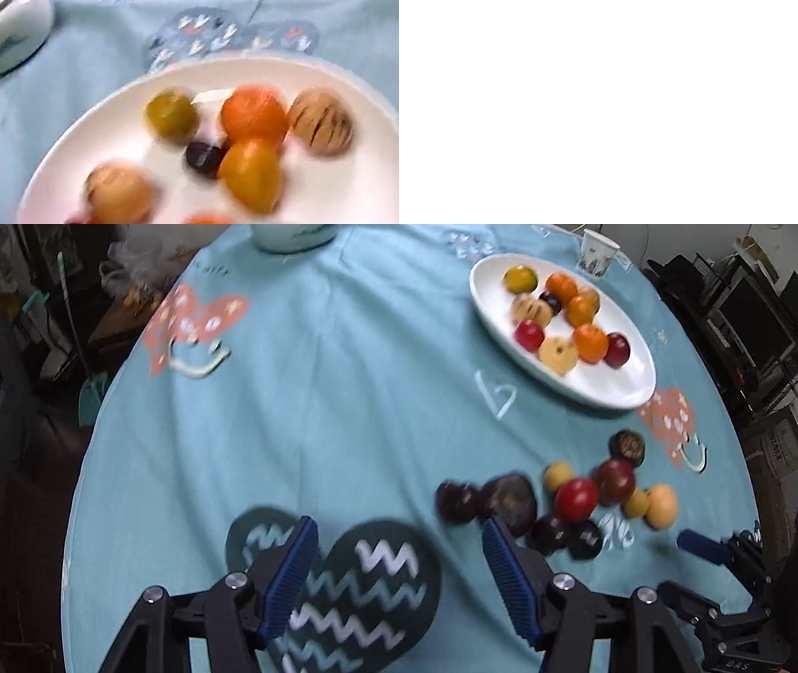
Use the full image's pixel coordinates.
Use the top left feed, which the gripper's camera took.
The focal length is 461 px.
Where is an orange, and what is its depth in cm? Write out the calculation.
Location: (254, 115)
Opposite edges: (219, 113), (287, 113)
Apparent size = 287 − 219 = 68 px
Physical size ≈ 4.3 cm
Depth = focal length × physical size ÷ apparent size = 461 × 4.3 ÷ 68 = 29.2 cm
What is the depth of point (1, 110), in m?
0.417
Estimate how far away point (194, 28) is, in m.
0.435
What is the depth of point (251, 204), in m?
0.262
